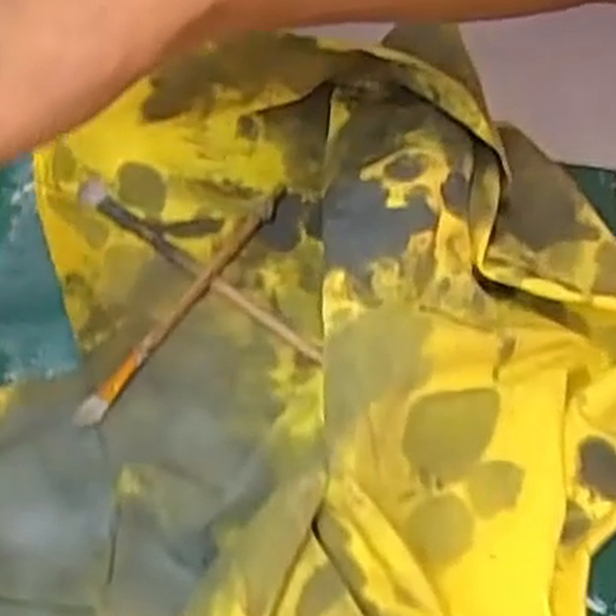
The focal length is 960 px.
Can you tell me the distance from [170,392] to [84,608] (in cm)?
11.0

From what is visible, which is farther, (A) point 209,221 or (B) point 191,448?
(A) point 209,221

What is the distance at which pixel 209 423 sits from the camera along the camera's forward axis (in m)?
0.460

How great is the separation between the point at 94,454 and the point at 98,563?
56 mm

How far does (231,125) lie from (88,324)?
159mm

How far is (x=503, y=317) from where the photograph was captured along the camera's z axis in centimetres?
48.4

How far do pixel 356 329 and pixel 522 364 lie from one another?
0.095m

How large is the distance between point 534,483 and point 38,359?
0.243 m

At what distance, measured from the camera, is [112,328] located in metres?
0.482

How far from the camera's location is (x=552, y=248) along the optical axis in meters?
0.522

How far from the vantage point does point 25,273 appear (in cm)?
50.9

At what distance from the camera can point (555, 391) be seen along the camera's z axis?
43.0 cm

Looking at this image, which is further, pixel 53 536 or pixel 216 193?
pixel 216 193

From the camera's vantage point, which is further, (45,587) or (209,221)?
(209,221)

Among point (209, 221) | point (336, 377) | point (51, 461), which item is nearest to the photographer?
point (336, 377)

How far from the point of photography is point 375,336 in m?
0.404

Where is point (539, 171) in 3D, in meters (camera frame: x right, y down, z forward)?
(0.128, -0.076, 0.536)

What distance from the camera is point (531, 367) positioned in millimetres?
452

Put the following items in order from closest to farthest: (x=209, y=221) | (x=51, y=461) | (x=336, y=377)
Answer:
(x=336, y=377)
(x=51, y=461)
(x=209, y=221)

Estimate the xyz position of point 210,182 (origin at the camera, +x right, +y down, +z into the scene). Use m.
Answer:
(-0.056, -0.072, 0.546)

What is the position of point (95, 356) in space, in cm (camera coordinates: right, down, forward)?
(-10.5, 2.4, 47.2)

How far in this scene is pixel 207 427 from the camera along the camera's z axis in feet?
1.509

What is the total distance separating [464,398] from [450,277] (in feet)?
0.208
